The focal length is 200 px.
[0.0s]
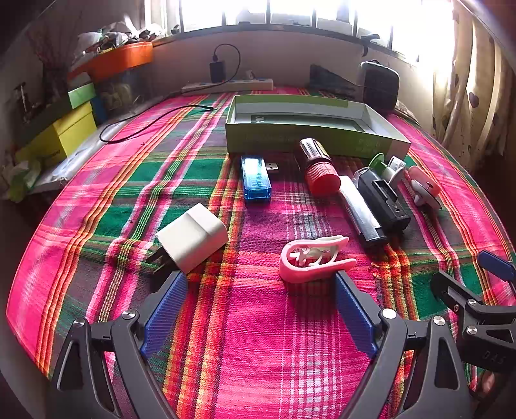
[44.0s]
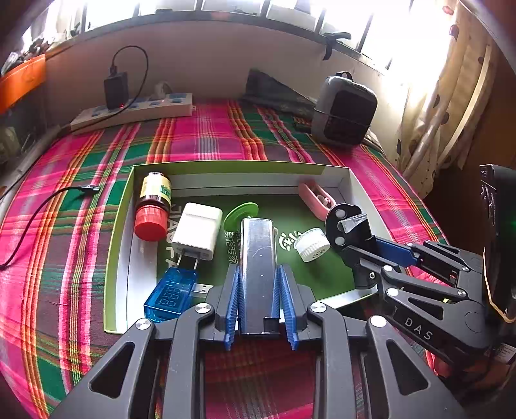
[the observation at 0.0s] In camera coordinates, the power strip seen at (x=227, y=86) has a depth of 452 mm.
